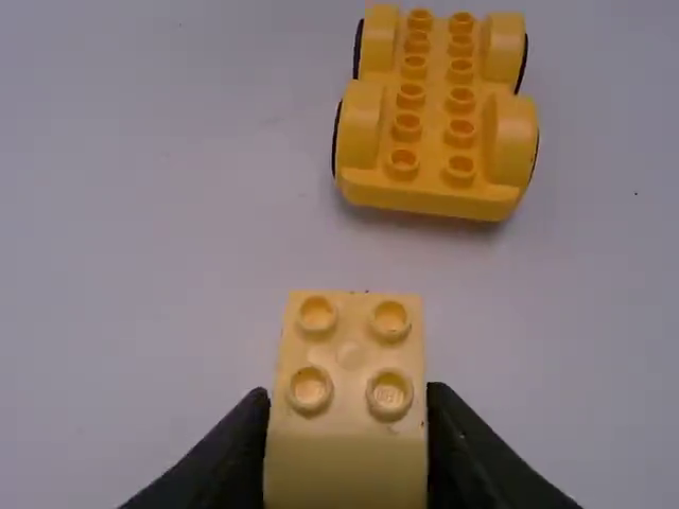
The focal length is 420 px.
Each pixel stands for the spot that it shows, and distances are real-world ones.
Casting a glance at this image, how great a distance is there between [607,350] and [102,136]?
0.601 feet

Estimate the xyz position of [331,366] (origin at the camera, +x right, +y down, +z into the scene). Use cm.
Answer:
(-0.4, 2.2, 8.6)

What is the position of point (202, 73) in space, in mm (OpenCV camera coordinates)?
(-63, -80, 177)

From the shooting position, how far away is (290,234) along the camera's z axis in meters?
0.13

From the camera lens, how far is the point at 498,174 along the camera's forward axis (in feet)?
0.37

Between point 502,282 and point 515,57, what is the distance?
0.08 meters

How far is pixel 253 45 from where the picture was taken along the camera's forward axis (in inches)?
7.43

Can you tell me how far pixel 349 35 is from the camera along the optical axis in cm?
19.3

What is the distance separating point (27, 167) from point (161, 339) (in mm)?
92

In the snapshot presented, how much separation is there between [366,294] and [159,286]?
0.06 metres

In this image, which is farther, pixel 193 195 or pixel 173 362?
pixel 193 195

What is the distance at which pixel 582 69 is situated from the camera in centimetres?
17.9

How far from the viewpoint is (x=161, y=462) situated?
0.312 ft

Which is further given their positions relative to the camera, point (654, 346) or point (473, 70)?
point (473, 70)

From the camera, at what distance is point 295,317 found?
3.62 inches

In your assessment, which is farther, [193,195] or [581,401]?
[193,195]

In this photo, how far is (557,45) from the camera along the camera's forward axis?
0.619 ft

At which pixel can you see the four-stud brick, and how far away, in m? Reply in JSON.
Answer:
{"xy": [350, 355], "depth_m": 0.087}
